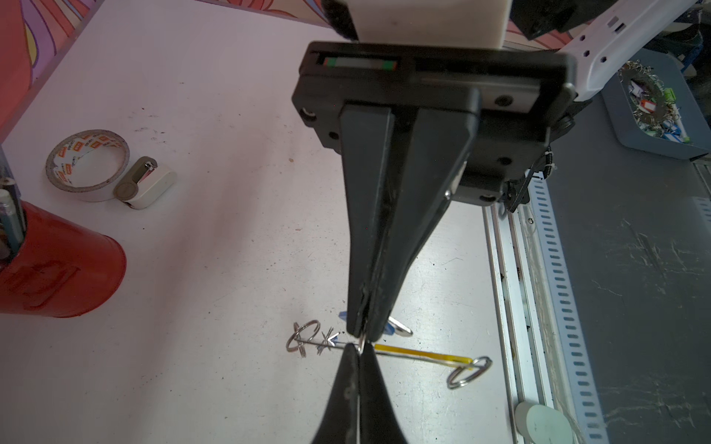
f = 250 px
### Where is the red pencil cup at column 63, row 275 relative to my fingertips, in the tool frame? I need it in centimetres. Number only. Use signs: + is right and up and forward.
-27.4, -6.1, 12.8

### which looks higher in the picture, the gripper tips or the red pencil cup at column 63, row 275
the red pencil cup at column 63, row 275

